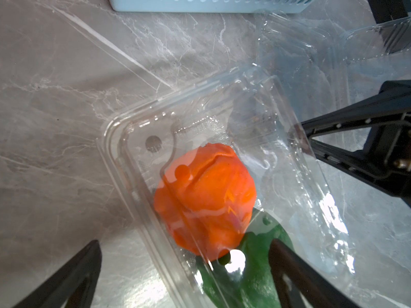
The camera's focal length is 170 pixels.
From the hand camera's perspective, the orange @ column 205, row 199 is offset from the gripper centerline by 0.014 metres up.
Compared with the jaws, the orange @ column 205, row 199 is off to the right.
